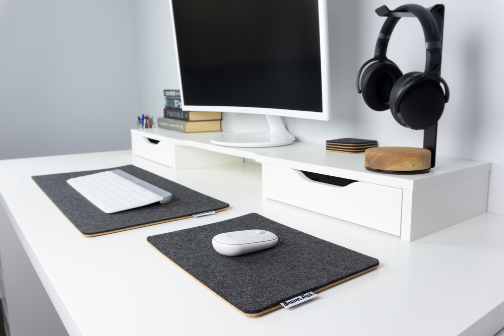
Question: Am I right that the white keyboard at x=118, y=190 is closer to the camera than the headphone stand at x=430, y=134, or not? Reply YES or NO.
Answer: NO.

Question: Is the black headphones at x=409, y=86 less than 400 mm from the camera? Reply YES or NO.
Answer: NO.

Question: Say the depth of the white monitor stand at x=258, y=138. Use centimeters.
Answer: Maybe 145.3 cm.

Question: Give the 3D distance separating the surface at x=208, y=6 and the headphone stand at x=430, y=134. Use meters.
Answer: My estimate is 0.711 m.

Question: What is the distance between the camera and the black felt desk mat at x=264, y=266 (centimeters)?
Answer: The black felt desk mat at x=264, y=266 sits about 85.0 cm away.

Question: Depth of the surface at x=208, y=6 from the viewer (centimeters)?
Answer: The surface at x=208, y=6 sits about 149.5 cm away.

